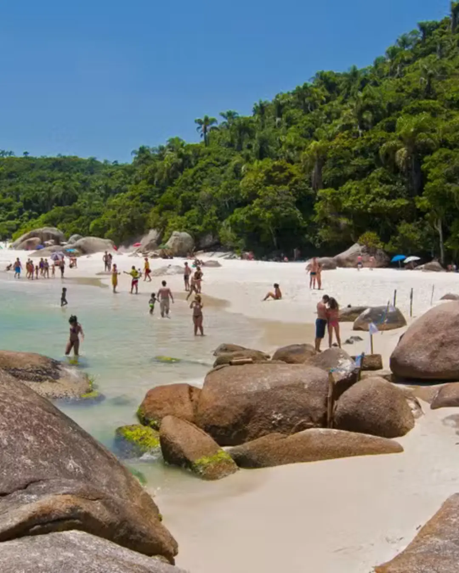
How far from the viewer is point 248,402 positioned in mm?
8445

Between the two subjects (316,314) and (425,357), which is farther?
(316,314)

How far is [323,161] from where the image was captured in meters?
51.8

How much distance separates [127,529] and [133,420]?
5872mm

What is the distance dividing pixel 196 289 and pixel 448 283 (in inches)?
460

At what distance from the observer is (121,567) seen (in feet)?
10.7

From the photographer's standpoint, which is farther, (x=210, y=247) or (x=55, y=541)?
(x=210, y=247)

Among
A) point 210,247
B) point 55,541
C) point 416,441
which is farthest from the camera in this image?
point 210,247

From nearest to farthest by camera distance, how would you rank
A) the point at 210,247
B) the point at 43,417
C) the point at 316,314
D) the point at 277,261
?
the point at 43,417 → the point at 316,314 → the point at 277,261 → the point at 210,247

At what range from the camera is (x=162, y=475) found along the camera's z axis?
7594 mm

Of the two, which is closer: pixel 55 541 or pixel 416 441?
pixel 55 541

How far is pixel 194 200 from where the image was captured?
68.1 m

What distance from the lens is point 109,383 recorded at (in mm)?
12727

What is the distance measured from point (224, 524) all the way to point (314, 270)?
2382 cm

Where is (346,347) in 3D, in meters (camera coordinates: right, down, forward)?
(3.00, 1.58, 15.10)

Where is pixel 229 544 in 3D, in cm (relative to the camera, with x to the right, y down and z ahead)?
(0, 245, 557)

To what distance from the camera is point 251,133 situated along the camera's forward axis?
7912 cm

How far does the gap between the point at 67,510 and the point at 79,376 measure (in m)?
8.72

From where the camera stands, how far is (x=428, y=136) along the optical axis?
138 ft

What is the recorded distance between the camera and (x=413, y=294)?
24.1 metres

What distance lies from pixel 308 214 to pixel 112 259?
19284 mm

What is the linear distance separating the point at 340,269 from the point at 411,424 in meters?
29.5

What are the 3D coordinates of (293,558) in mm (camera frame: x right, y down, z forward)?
(572, 2438, 5254)
